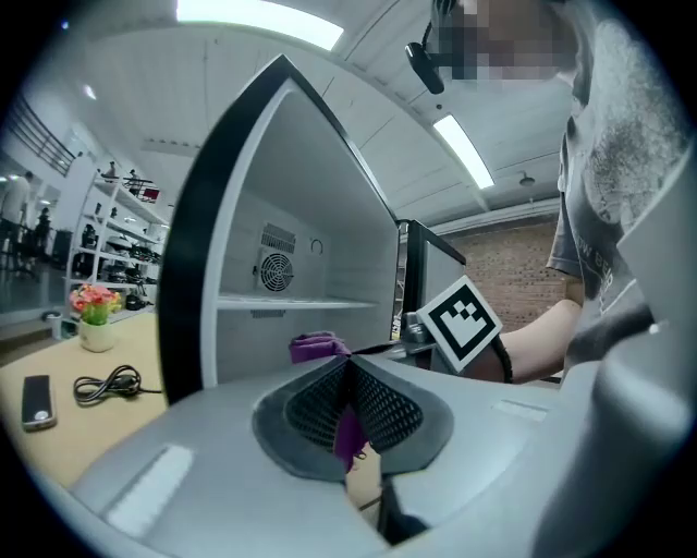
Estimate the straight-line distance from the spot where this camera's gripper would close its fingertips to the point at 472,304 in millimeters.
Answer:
113

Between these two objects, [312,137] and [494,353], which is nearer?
[494,353]

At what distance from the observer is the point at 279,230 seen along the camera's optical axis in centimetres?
33.7

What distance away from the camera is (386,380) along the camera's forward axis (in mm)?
74

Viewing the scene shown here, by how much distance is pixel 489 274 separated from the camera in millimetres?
2388

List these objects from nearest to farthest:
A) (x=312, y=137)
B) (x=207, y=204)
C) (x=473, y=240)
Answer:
(x=207, y=204)
(x=312, y=137)
(x=473, y=240)

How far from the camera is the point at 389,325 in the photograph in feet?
1.244

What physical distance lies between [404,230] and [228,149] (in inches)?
15.67

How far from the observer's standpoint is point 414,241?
38.6 cm

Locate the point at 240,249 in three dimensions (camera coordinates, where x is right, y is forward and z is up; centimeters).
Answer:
(-19.7, 26.6, 5.0)

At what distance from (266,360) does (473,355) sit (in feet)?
1.217

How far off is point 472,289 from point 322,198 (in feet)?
0.896

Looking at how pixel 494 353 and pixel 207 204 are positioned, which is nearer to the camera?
pixel 207 204

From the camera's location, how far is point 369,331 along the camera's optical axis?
1.295 feet

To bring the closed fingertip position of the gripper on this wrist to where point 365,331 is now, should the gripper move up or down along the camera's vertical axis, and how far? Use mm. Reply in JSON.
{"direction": "down", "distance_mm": 86}

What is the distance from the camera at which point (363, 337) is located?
15.71 inches

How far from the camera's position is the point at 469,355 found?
116 millimetres

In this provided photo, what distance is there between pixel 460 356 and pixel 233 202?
0.200 metres

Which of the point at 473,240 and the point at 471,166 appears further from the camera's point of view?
the point at 473,240

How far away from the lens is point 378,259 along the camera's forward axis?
0.411 meters

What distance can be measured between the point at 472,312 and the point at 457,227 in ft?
11.068

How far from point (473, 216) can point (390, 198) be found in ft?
5.132

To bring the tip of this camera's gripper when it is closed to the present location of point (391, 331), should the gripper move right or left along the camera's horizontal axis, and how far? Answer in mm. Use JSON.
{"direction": "right", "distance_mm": 95}

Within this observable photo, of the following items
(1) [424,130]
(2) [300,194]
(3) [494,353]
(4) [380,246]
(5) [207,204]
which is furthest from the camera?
(1) [424,130]

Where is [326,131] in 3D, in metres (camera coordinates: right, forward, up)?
(-0.025, 0.147, 0.162)

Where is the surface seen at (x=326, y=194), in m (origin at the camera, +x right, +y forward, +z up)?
(-0.039, 0.272, 0.145)

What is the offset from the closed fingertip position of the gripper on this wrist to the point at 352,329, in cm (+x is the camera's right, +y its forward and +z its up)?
(0.2, 30.8, -8.6)
